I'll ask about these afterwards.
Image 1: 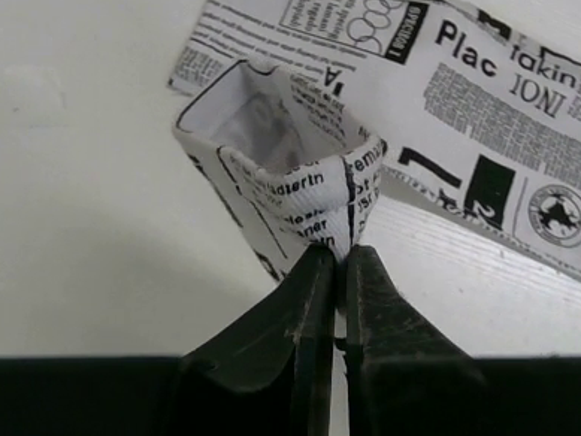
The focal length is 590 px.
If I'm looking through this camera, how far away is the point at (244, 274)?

Approx. 15.3 inches.

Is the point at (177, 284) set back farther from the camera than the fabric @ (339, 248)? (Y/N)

Y.

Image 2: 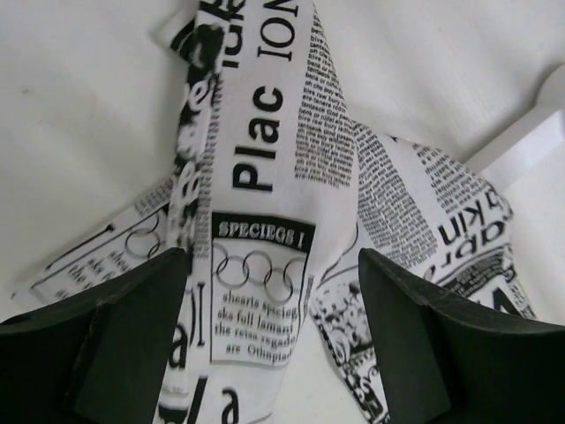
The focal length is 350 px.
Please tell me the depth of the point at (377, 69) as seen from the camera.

Approx. 8.6 inches.

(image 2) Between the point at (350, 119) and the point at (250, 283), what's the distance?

Approx. 4.7 inches.

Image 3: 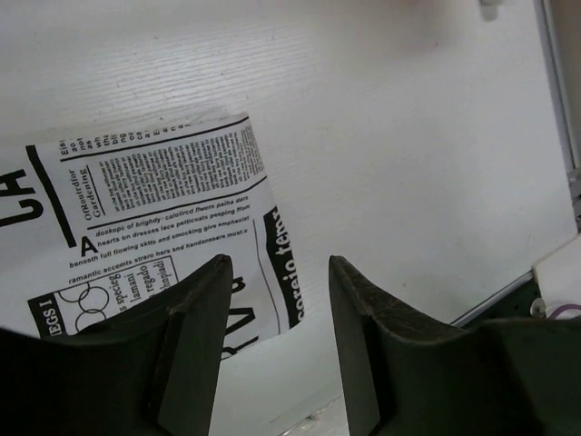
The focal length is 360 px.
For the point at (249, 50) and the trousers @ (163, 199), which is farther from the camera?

The point at (249, 50).

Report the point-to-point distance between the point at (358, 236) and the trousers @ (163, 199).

Approx. 7.6 inches.

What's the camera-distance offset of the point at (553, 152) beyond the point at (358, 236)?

Approx. 4.6 inches.

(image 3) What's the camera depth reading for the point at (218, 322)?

Approx. 4.9 inches.

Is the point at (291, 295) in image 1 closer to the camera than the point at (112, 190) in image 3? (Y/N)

Y.

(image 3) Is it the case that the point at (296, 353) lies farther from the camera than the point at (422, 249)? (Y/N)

N.

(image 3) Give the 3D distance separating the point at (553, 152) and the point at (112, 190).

Approx. 21.3 inches.

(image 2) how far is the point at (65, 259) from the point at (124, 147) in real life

Approx. 2.8 inches.

